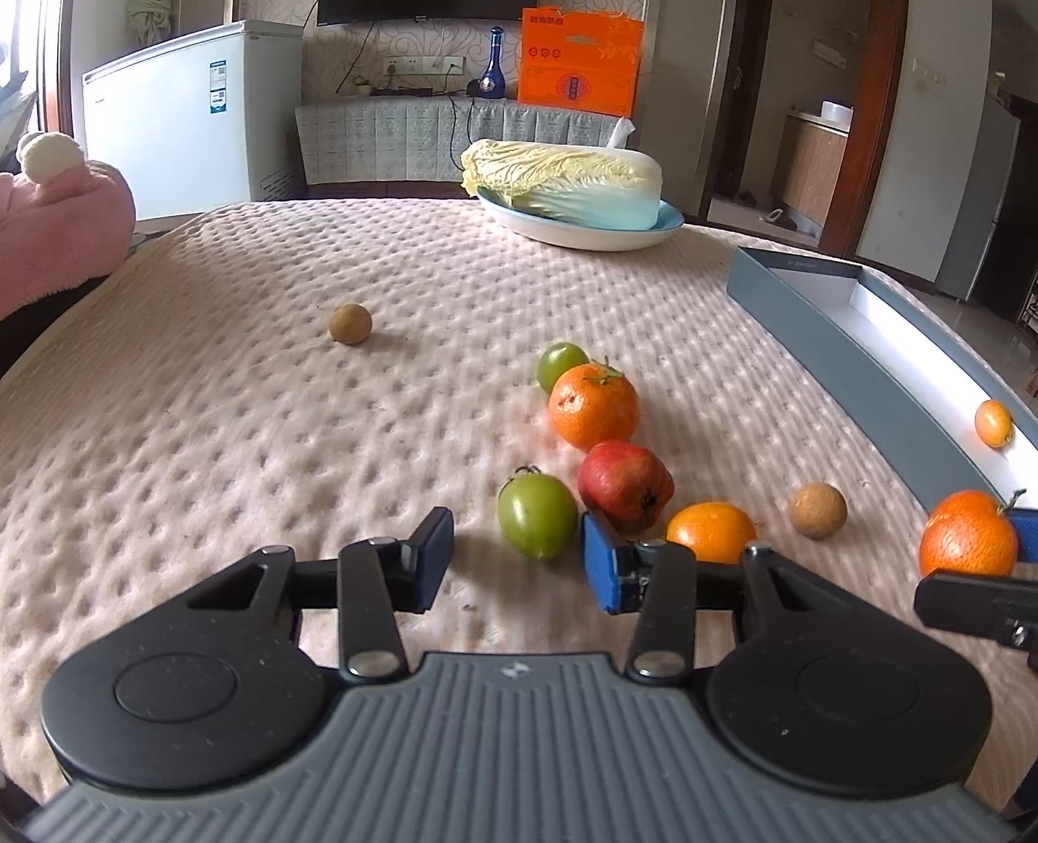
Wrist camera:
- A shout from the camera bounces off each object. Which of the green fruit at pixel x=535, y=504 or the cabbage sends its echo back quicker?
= the green fruit
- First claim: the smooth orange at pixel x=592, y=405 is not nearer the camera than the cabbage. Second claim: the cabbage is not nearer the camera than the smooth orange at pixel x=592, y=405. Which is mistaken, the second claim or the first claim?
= the first claim
